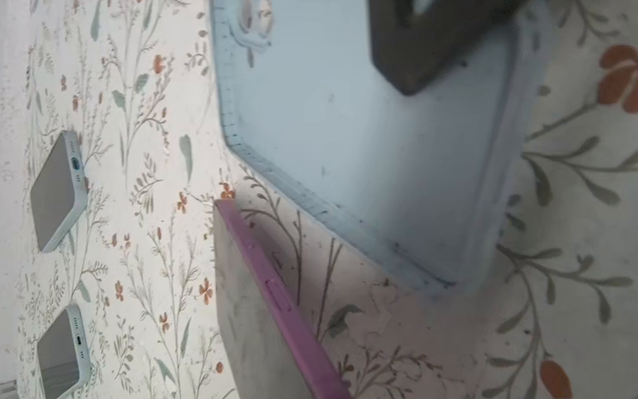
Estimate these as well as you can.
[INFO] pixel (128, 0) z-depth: 30.1 centimetres.
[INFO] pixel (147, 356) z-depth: 29.7 centimetres.
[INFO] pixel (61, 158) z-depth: 38.7 centimetres.
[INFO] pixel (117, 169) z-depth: 32.4 centimetres.
